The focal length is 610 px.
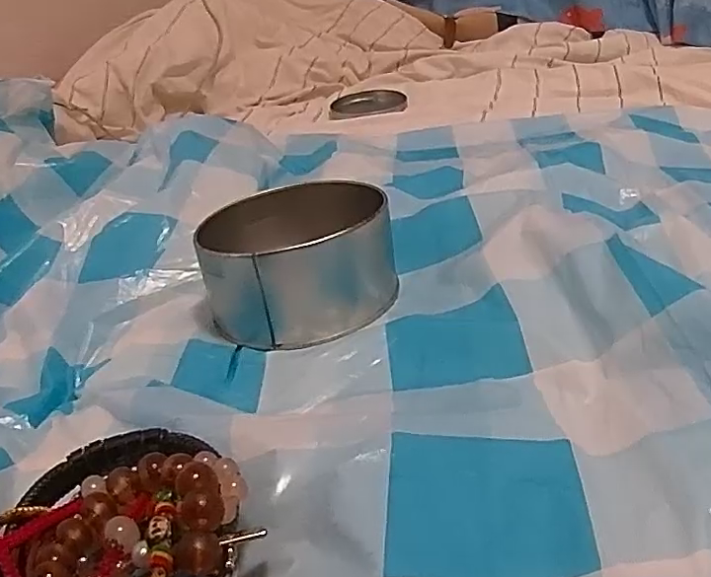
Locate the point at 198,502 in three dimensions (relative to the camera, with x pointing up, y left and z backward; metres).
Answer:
(-0.055, 0.043, -0.151)

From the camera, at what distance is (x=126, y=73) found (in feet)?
2.673

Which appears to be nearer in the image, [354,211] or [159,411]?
[159,411]

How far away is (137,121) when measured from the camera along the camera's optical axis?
831 mm

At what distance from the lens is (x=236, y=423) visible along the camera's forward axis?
0.709 feet

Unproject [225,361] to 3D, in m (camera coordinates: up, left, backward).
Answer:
(-0.033, 0.062, -0.285)

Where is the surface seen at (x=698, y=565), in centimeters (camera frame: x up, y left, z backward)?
(-6.9, -8.7, -12.6)

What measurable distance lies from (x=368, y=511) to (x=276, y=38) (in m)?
1.003

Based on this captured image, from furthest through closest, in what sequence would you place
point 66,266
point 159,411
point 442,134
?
point 442,134, point 66,266, point 159,411

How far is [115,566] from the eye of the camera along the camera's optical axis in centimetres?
14.0

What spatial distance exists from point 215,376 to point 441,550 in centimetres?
15.7

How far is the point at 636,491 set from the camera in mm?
155

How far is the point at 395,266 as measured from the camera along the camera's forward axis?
1.126 ft

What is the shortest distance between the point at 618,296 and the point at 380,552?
15.0 cm

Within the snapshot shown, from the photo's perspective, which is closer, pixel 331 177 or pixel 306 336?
pixel 306 336

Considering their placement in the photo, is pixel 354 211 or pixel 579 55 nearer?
pixel 354 211

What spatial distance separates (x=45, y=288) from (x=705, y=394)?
37.0 centimetres

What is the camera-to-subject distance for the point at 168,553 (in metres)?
0.137

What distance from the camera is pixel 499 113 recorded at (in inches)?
27.82

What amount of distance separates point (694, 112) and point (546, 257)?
41.7 cm

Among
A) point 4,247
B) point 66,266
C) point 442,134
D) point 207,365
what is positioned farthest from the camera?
point 442,134

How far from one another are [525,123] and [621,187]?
0.230m

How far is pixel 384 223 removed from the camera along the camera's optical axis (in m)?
0.296
